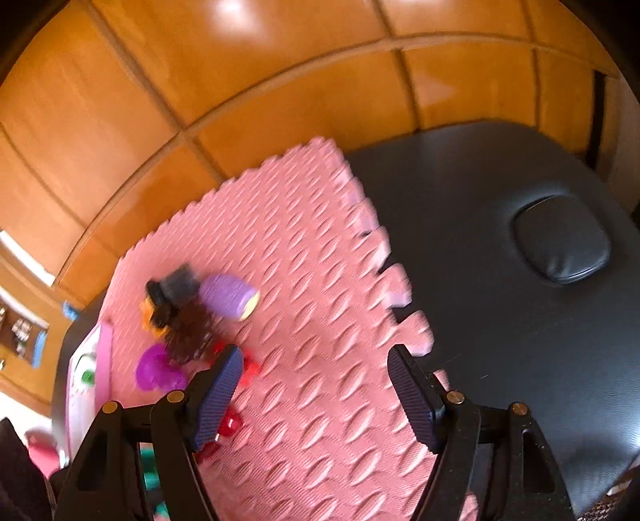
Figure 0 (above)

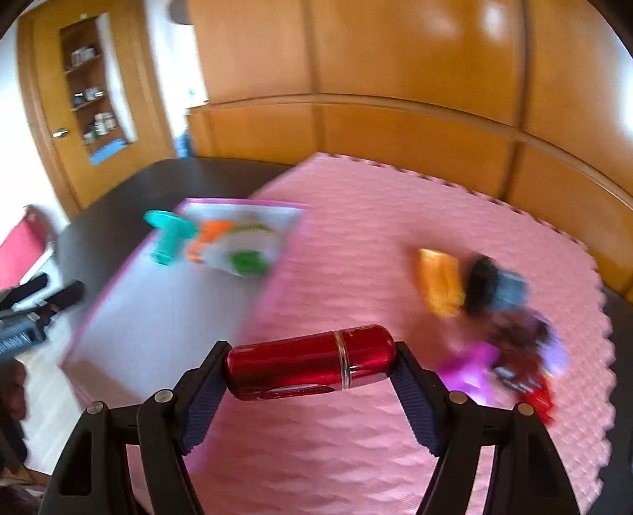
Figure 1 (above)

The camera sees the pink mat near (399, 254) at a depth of 0.29 metres.
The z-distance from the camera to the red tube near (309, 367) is 0.09 metres.
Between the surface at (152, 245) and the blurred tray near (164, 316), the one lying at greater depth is the surface at (152, 245).
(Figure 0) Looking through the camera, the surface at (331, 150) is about 0.34 metres away.
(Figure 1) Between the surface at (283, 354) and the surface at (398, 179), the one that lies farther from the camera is the surface at (398, 179).
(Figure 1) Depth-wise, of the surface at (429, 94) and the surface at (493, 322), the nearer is the surface at (493, 322).
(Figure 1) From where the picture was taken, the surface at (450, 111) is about 0.34 metres away.
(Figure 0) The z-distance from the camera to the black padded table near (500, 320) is 0.15 metres.
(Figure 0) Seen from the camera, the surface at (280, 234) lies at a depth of 0.28 metres.
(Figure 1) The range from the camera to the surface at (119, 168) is 1.38 metres.
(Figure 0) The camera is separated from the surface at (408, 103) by 0.34 metres.
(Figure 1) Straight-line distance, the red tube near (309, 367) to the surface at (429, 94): 0.44 metres.
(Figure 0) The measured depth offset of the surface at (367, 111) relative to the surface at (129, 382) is 0.10 metres.
